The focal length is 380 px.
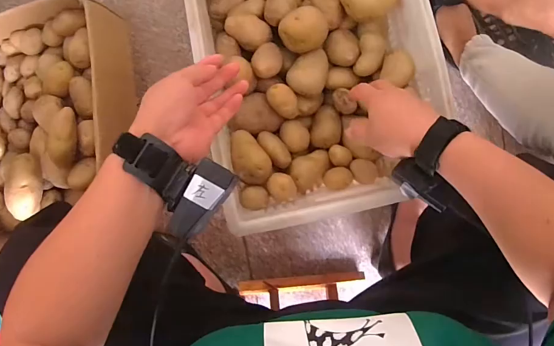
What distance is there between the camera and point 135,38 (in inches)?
26.25

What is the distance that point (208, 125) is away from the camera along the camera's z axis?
0.365 meters

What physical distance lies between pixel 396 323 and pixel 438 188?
0.477ft

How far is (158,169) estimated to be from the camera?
0.942 ft

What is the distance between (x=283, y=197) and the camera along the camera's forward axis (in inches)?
19.29

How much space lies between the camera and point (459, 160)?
1.047 feet

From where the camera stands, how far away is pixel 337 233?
2.362 feet

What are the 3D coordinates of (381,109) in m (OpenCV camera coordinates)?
(0.109, -0.067, 0.378)

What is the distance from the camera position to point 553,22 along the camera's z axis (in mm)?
269

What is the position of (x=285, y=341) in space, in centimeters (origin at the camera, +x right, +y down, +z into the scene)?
(0.6, 13.5, 27.7)

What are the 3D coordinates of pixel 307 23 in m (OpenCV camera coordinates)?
(0.041, -0.206, 0.484)

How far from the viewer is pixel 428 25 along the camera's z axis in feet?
1.432

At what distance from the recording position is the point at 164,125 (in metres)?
0.295
